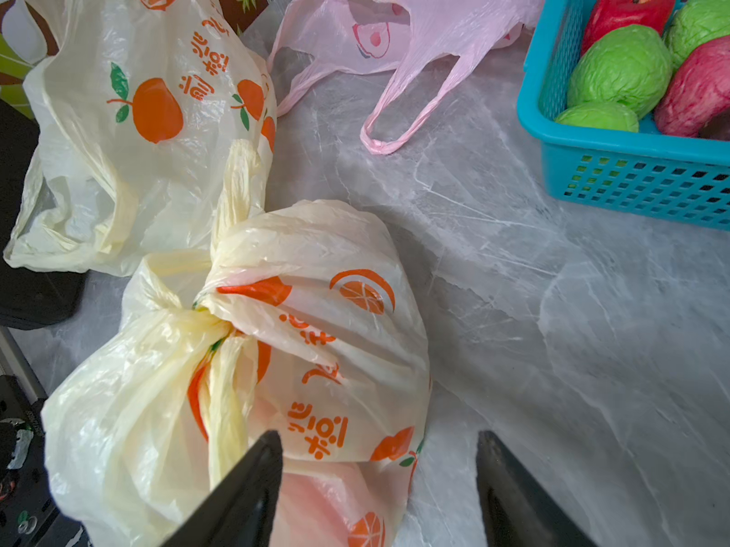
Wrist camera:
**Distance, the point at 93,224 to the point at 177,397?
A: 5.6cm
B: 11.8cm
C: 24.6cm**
C

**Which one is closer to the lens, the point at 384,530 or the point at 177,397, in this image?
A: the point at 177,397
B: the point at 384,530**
A

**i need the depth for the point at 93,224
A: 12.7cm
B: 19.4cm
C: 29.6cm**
C

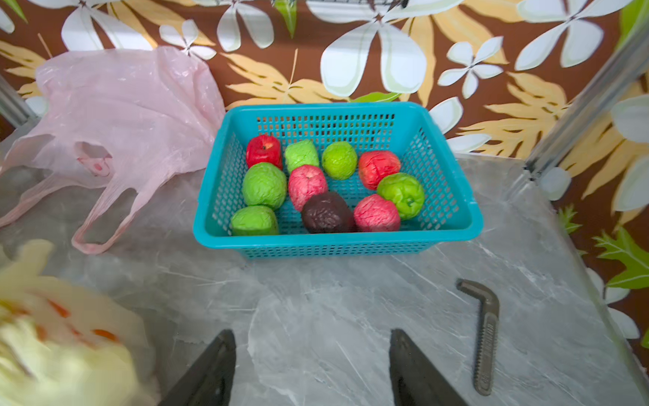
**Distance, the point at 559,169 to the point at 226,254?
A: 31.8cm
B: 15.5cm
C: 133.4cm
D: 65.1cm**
D

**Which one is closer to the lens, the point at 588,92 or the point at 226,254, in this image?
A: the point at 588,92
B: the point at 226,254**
B

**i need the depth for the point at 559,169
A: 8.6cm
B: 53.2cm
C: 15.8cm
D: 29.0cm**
B

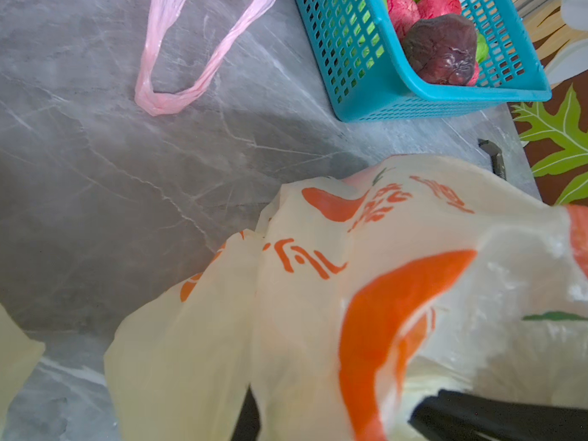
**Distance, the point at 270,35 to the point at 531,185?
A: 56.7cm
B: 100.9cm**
A

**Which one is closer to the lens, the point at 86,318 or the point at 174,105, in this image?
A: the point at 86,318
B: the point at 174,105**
A

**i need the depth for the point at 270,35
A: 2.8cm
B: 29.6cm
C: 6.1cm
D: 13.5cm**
B

